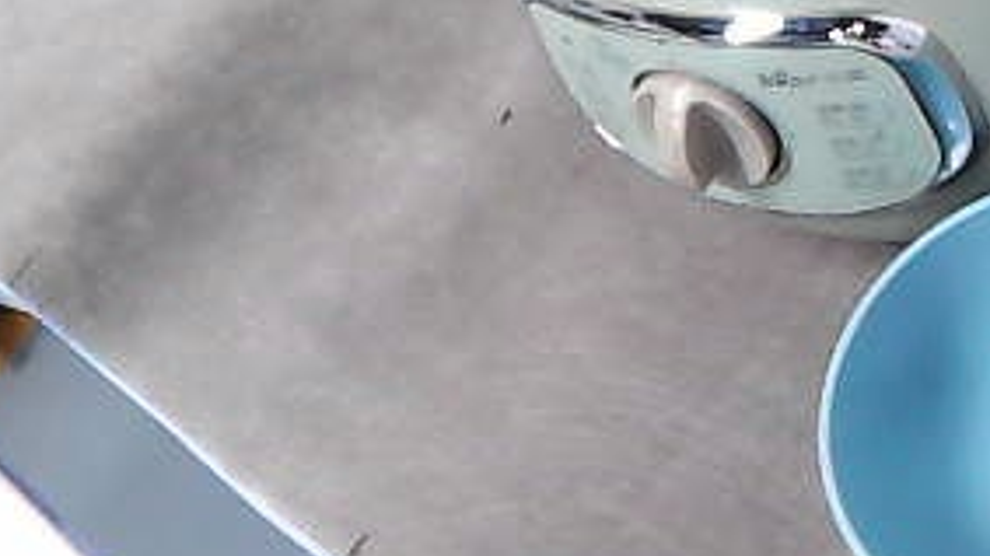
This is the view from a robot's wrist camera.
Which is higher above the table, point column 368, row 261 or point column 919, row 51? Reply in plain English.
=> It's point column 919, row 51.
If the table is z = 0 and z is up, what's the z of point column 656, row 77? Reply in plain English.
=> It's 101 millimetres up.
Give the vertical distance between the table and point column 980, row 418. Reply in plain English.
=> It's 16 millimetres up.
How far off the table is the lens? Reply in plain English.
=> The camera is at 374 millimetres.
